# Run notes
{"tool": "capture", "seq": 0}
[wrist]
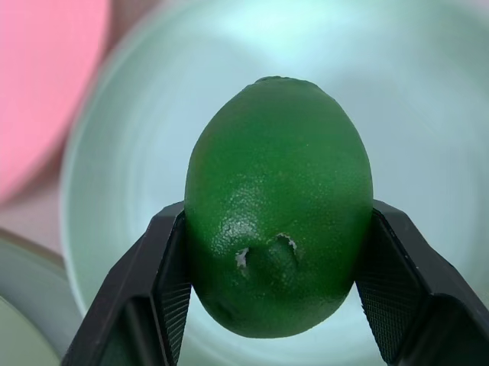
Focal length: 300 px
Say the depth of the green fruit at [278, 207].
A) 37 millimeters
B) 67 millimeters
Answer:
B
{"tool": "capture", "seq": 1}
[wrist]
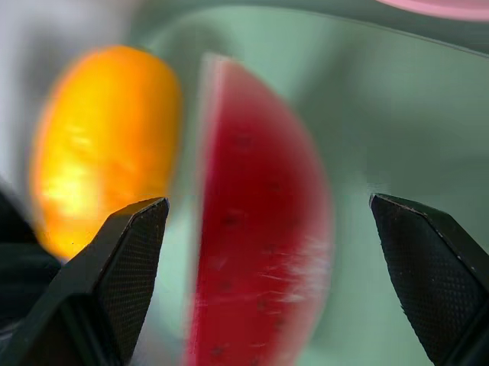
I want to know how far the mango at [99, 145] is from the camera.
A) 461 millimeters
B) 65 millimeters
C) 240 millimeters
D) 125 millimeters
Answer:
D
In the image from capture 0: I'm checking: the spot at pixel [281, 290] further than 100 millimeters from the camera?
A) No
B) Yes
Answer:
A
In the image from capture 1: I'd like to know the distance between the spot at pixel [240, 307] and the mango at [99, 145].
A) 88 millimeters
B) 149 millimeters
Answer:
A
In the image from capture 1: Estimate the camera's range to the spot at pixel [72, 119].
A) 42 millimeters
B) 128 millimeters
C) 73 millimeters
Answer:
B
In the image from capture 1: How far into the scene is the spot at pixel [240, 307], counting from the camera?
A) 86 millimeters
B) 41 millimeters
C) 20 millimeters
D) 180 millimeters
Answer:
A
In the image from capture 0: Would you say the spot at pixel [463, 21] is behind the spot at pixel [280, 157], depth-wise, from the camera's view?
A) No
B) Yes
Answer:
B
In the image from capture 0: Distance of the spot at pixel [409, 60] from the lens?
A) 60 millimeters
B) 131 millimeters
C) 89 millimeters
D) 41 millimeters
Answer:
B
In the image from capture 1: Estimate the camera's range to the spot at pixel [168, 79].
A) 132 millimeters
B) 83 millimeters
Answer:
A
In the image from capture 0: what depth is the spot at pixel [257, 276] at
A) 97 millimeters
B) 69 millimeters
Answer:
B
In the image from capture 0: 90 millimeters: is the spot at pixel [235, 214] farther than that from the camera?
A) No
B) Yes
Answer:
A
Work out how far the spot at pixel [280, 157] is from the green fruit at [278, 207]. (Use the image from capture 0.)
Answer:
11 millimeters
